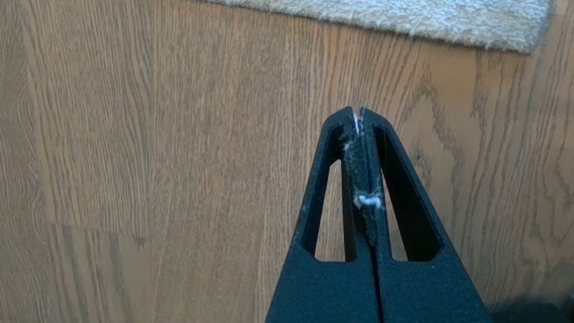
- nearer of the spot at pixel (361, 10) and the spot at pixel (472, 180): spot at pixel (361, 10)
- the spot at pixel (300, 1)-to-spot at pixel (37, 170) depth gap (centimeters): 13.4
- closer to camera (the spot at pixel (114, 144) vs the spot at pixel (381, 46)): spot at pixel (381, 46)
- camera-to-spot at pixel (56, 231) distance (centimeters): 56.8
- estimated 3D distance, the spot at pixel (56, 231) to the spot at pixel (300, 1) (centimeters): 40.8
